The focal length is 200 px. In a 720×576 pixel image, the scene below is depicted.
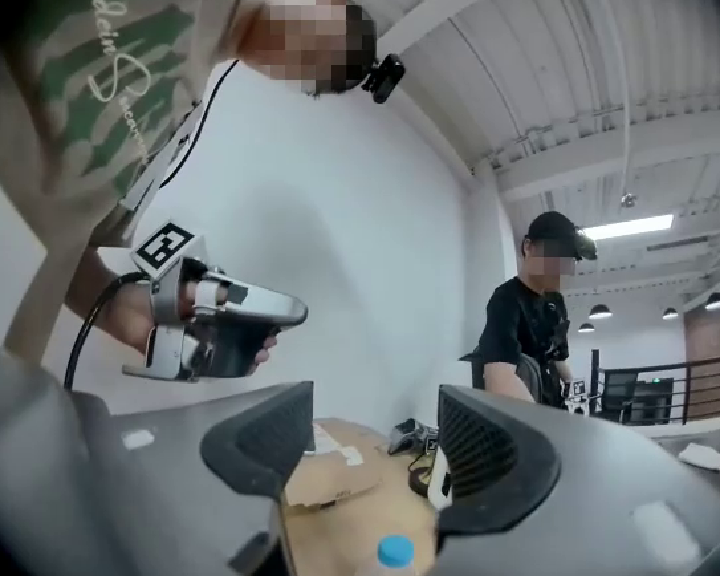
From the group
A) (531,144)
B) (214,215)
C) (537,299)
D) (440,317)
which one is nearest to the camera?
(214,215)

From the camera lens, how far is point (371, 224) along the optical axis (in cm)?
78.0

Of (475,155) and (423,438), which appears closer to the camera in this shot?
(423,438)

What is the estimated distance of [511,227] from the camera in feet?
5.269

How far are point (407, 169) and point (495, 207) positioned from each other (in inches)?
34.01

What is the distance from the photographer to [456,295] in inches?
45.50

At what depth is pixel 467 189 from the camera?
151.6cm

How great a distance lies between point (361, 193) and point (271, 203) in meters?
0.373

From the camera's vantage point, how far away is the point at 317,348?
57.8cm

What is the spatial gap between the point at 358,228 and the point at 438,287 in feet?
1.838

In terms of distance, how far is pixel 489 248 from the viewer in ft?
4.172

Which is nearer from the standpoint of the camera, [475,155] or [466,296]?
[466,296]

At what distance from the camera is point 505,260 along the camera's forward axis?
1205 mm

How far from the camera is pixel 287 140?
0.585 m

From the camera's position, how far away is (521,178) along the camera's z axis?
136.2cm

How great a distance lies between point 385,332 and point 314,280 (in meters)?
0.338

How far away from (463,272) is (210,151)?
4.677 ft

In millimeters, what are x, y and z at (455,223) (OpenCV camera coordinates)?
(667, -456, 1285)

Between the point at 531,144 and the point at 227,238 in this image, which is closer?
the point at 227,238

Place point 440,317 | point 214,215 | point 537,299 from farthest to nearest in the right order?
point 440,317, point 537,299, point 214,215

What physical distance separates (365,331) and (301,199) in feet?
1.605

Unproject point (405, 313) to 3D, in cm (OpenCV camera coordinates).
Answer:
(19.2, 11.1, 83.8)

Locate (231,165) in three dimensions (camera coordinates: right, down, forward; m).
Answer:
(-0.372, -0.349, 0.473)
